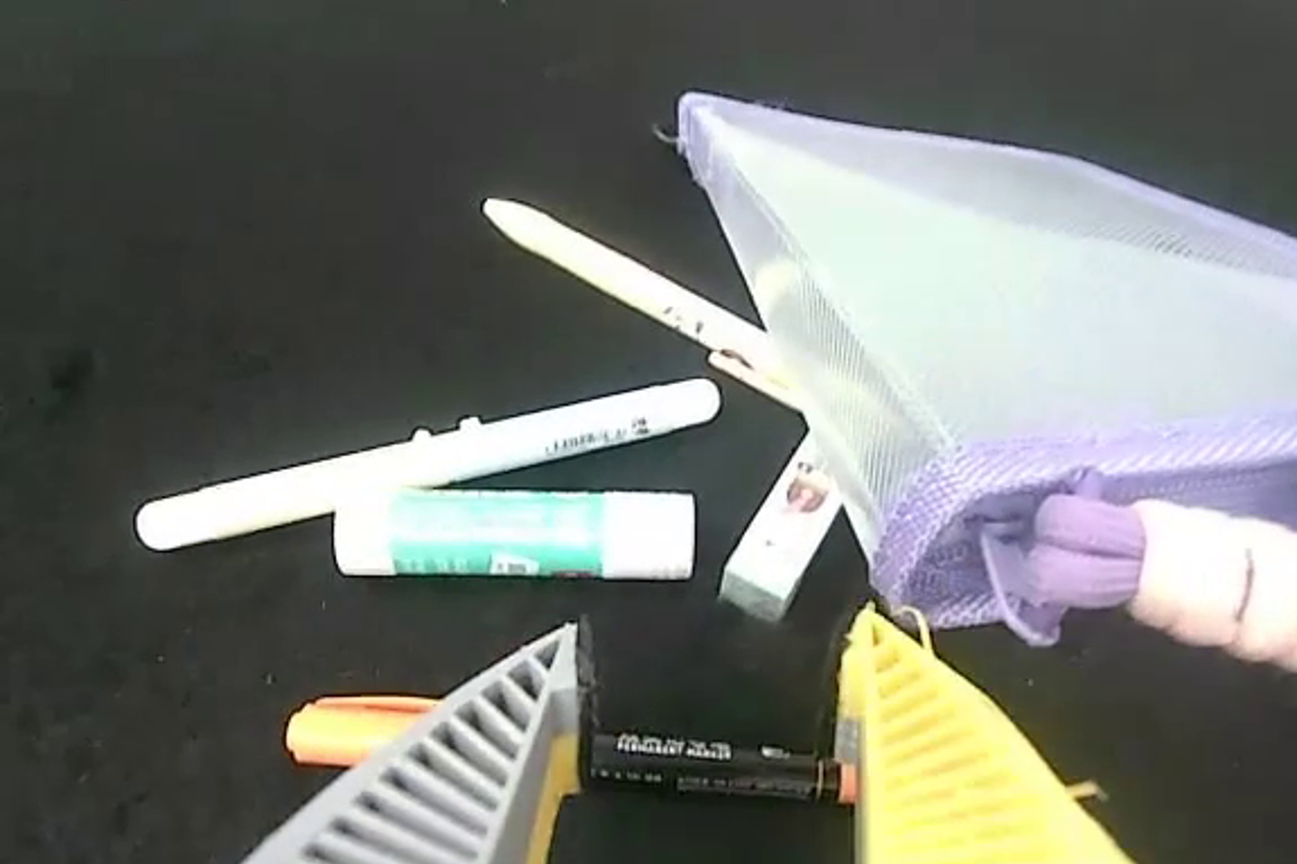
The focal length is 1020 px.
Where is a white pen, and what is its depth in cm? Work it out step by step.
Location: (298, 492)
Edges: (136, 529), (717, 391)
Size in the image = √((717 − 136)² + (529 − 391)²) = 597 px
Physical size ≈ 15.3 cm
Depth = focal length × physical size / size in the image = 1020 × 15.3 / 597 = 26.1 cm
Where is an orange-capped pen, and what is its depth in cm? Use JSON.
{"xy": [332, 729], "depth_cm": 22.2}
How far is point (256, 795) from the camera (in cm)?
22.5
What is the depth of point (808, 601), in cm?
25.6
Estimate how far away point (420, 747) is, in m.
0.103
